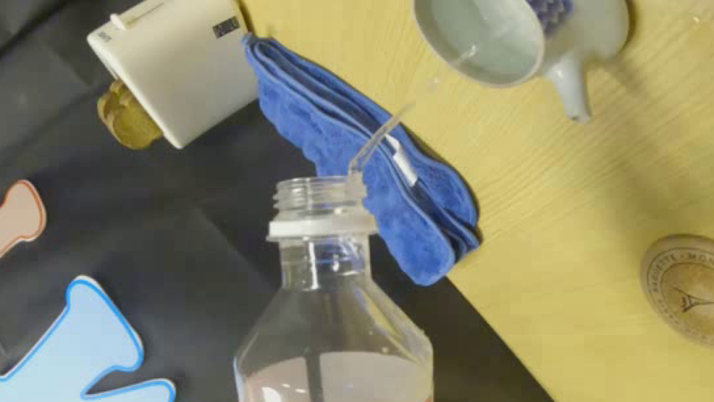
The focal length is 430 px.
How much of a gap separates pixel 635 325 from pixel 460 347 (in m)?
0.223

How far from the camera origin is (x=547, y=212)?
316 mm

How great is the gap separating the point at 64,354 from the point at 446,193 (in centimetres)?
50.0

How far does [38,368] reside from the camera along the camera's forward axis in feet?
1.269

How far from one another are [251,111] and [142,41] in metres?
0.197

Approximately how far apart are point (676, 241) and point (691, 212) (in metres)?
0.032

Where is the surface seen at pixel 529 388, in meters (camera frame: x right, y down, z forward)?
(0.228, 0.259, 0.454)

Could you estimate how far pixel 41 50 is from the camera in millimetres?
560

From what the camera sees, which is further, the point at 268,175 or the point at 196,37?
the point at 268,175

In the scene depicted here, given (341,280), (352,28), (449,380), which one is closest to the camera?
(341,280)

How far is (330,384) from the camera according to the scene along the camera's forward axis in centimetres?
8.8

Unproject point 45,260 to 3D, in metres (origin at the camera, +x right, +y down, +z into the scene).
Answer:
(-0.408, 0.065, 0.436)

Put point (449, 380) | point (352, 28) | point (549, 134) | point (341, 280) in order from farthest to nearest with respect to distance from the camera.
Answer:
point (449, 380)
point (352, 28)
point (549, 134)
point (341, 280)

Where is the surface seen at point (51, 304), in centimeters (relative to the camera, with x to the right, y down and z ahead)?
(-39.3, 12.8, 42.1)

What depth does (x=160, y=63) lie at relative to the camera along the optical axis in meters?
0.403

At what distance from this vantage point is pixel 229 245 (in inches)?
18.70

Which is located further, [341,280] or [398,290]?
[398,290]

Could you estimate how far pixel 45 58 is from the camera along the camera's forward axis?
1.821 feet

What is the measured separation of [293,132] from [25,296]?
43.6 centimetres

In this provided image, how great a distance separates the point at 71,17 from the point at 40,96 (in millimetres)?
207

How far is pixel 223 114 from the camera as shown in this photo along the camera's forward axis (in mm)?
532

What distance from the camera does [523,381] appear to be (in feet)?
1.500

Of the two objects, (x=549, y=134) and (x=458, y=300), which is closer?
(x=549, y=134)
